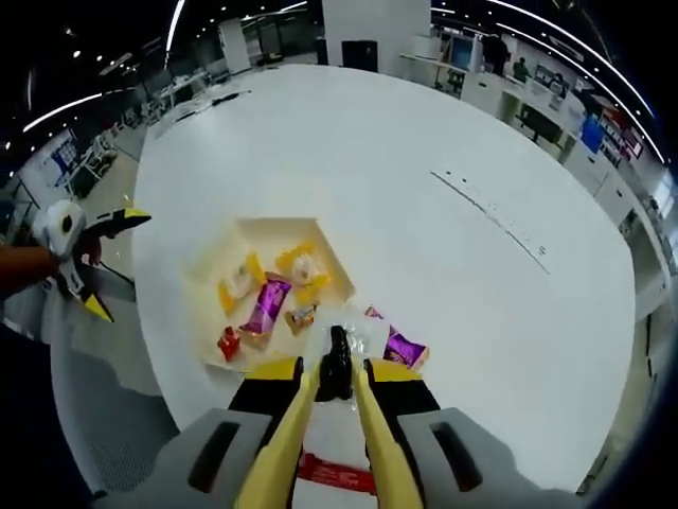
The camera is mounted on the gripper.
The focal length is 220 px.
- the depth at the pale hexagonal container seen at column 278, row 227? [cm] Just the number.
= 29.5
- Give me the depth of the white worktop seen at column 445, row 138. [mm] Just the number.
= 449
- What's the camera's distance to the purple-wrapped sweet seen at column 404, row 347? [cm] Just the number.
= 21.0
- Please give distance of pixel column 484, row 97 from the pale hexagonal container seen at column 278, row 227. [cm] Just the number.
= 223.2
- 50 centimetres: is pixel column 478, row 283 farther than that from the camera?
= No
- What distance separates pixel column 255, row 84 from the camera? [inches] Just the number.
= 35.9
